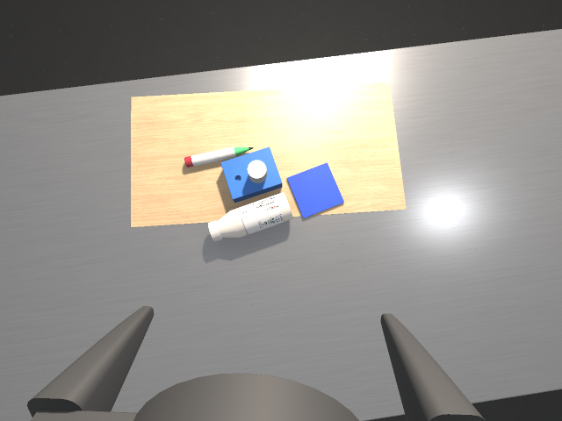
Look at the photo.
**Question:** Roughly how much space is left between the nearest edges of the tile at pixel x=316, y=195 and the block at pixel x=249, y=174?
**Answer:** 1.2cm.

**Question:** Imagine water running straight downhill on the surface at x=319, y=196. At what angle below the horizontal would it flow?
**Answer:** 0 deg.

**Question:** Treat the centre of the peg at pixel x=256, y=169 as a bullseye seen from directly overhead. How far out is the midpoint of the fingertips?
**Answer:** 15.8cm.

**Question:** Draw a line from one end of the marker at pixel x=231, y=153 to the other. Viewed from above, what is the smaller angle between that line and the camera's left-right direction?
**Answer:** 13 deg.

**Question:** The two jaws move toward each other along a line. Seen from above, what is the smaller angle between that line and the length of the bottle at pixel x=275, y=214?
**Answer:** 21 deg.

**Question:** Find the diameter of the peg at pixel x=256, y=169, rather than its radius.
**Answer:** 2.8cm.

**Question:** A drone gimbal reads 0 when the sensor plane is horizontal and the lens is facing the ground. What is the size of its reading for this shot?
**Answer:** 9 deg.

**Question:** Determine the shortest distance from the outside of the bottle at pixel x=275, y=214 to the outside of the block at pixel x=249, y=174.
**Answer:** 1.3cm.

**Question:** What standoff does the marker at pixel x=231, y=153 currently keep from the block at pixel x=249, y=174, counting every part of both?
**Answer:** 0.8cm.

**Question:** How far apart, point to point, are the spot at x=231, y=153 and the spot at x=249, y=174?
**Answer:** 7.0cm.

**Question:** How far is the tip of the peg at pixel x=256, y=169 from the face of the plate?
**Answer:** 2.9cm.

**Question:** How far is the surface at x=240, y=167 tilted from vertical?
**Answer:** 90 deg.

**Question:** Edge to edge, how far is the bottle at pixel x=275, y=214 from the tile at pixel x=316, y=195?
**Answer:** 1.7cm.

